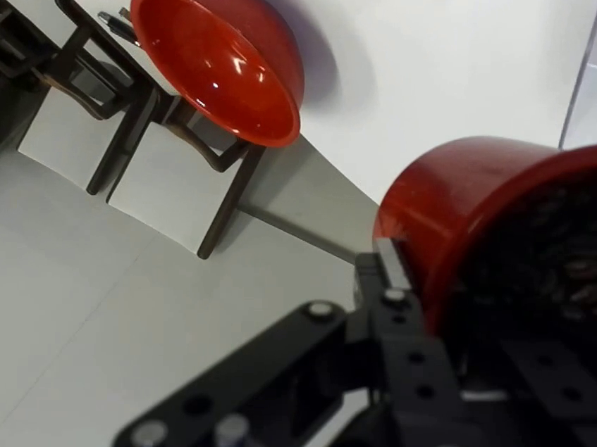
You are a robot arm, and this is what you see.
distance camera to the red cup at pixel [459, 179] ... 14.3 cm
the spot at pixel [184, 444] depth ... 8.2 cm
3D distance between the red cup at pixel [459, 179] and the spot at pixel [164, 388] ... 118.9 cm
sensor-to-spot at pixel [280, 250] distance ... 129.5 cm
